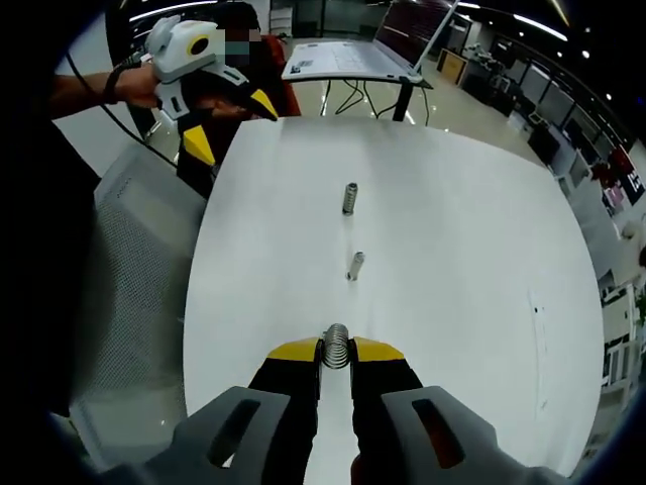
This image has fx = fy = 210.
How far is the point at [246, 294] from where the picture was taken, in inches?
It's 9.8 in away.

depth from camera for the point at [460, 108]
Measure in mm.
The depth is 2319 mm.

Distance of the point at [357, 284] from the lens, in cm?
Maybe 26.5 cm.

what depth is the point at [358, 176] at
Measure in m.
Roughly 0.350 m.

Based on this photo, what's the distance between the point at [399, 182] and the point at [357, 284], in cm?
Roughly 20.1 cm in a straight line.

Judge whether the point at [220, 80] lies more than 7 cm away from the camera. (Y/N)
Y.

